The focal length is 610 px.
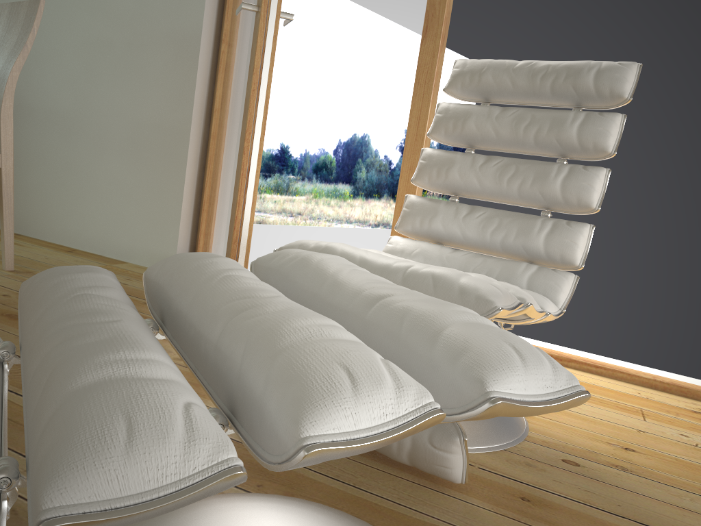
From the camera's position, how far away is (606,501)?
1.19 meters

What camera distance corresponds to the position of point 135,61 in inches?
107

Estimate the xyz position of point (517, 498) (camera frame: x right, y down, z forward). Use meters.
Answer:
(0.32, 0.48, 1.14)

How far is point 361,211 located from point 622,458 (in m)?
22.5

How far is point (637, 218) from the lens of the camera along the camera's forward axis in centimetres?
203

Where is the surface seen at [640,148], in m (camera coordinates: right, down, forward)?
(0.96, -0.32, 2.02)

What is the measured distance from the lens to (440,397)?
0.54 metres

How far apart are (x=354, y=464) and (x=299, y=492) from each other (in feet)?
0.53

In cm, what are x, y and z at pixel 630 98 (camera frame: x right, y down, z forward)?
(75, -39, 163)

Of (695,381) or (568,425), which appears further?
(695,381)

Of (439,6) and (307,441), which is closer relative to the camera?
(307,441)

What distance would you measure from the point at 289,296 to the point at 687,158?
1.66 metres

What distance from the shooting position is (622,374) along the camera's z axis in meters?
2.05

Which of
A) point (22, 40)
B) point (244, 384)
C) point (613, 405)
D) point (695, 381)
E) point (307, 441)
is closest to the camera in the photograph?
point (307, 441)

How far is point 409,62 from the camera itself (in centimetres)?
2435

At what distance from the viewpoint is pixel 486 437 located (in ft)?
4.46

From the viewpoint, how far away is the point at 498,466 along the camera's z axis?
127 cm

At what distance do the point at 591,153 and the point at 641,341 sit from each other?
0.78 metres

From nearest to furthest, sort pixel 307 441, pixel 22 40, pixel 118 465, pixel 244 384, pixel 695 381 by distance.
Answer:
pixel 118 465, pixel 307 441, pixel 244 384, pixel 695 381, pixel 22 40

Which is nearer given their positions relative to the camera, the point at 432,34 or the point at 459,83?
the point at 459,83

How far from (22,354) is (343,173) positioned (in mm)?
22165

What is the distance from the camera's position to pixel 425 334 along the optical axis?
0.59 m

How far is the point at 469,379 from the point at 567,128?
1.30 m
